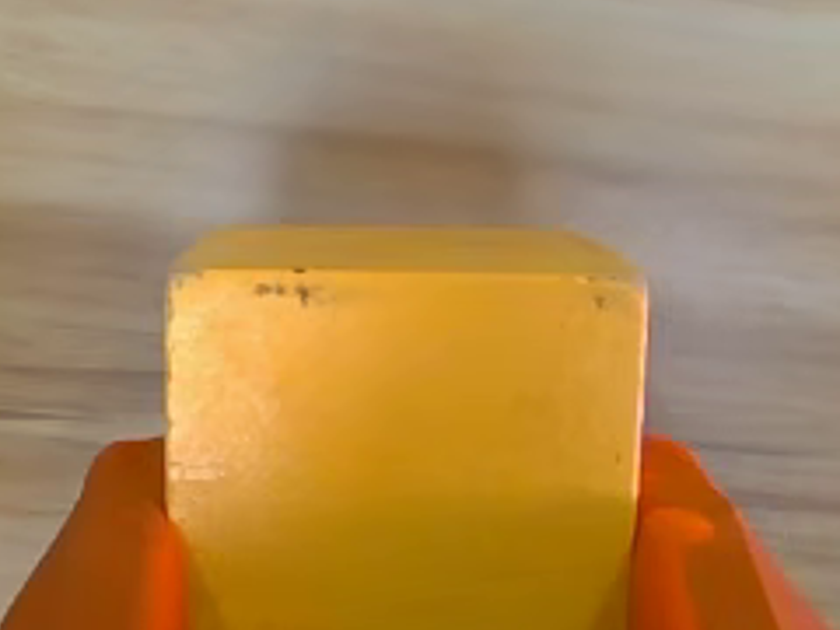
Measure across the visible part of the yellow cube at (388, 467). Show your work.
Real size ~ 4.0 cm
Opposite edges: (169, 467), (638, 467)
Apparent size = 638 - 169 = 469 px
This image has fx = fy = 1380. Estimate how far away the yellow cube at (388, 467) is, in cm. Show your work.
Distance = focal length * real size / apparent size = 1380 * 4.0 / 469 = 11.8 cm
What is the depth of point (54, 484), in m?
0.19
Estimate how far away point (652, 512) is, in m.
0.12
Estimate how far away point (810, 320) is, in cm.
18.1
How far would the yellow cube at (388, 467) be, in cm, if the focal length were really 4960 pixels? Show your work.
Distance = focal length * real size / apparent size = 4960 * 4.0 / 469 = 42.3 cm
